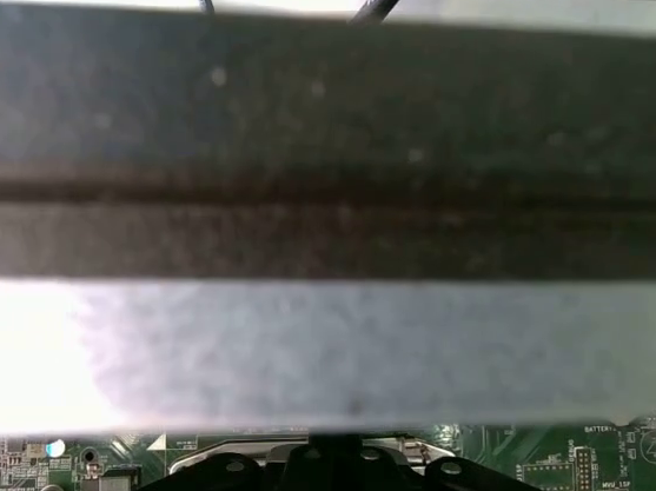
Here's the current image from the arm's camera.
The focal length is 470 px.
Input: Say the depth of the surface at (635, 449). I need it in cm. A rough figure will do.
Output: 18cm
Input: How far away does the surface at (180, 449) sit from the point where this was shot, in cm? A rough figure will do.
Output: 16cm
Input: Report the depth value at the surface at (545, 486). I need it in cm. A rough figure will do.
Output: 18cm
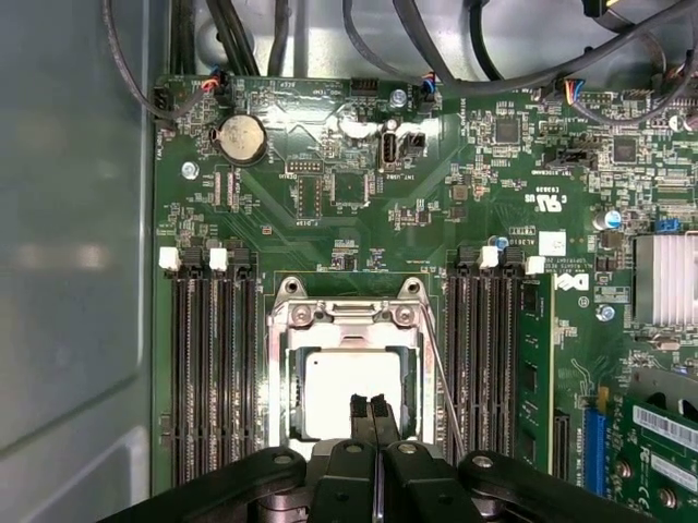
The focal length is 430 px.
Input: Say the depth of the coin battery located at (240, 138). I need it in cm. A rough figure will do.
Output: 19cm
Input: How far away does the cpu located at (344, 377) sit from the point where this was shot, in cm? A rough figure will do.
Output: 19cm
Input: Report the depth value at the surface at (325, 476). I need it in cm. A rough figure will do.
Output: 10cm
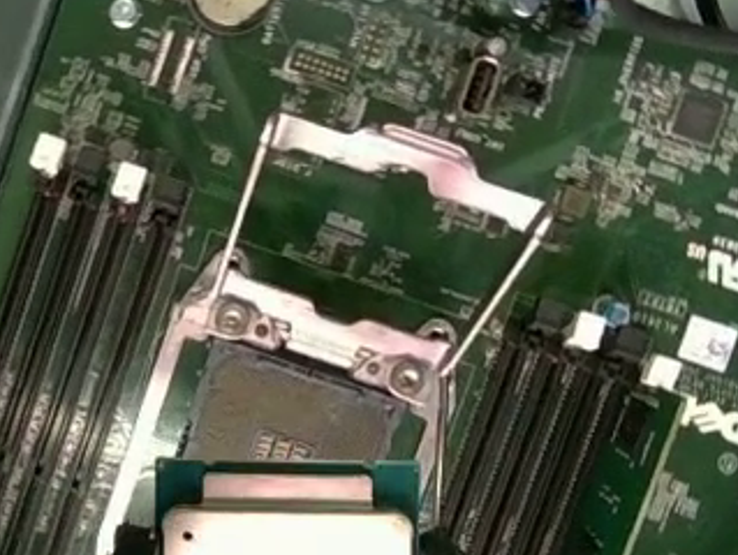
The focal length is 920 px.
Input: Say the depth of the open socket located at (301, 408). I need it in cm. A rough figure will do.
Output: 24cm
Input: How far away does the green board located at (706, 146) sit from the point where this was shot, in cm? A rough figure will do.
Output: 25cm
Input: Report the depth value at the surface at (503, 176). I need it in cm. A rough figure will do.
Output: 24cm
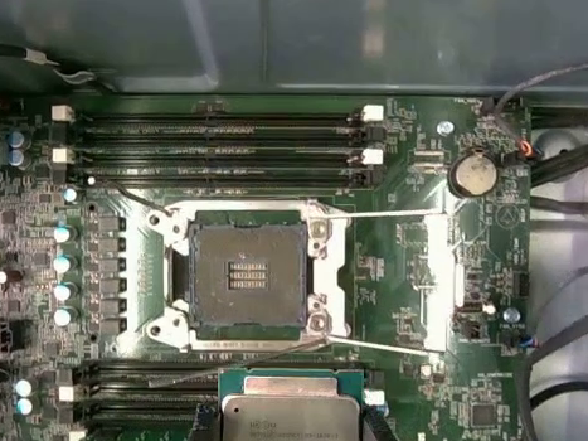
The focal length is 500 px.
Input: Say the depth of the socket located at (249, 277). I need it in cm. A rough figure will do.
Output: 25cm
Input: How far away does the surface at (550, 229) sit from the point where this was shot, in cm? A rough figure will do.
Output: 28cm
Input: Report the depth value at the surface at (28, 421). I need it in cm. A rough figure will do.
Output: 24cm
